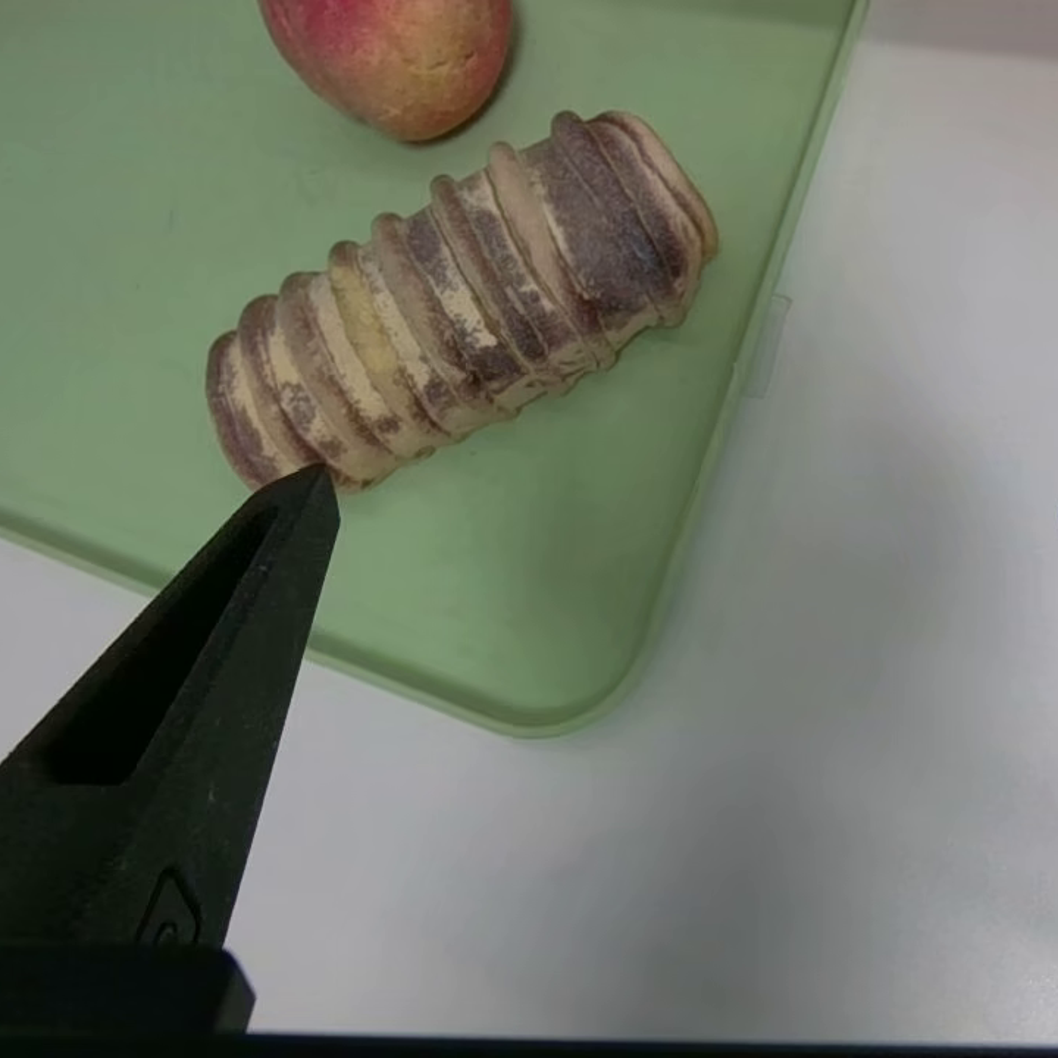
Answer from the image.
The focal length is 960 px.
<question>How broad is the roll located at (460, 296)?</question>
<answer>Just about 0.064 metres.</answer>
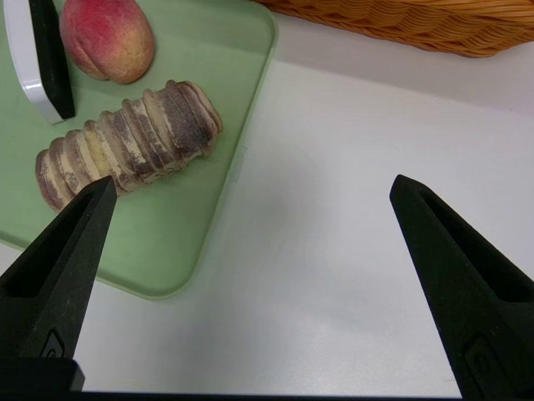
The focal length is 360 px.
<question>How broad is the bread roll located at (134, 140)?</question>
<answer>Just about 0.062 metres.</answer>
